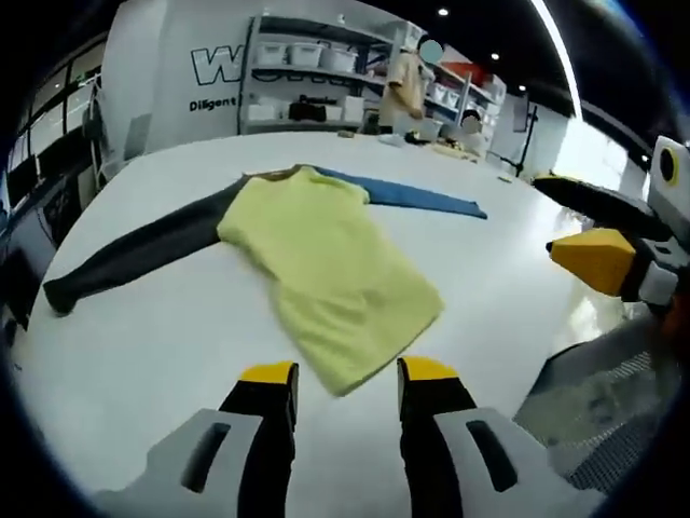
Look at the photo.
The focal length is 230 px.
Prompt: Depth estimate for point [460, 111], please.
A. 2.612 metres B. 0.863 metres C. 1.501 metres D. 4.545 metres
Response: A

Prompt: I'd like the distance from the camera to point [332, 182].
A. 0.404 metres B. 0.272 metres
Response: A

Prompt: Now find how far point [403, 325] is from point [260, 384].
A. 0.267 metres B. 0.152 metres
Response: B

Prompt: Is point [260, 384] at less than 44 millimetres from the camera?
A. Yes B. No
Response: B

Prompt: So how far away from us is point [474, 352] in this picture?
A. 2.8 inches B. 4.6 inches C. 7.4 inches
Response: C

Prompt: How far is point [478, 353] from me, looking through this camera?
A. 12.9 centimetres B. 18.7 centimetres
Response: B

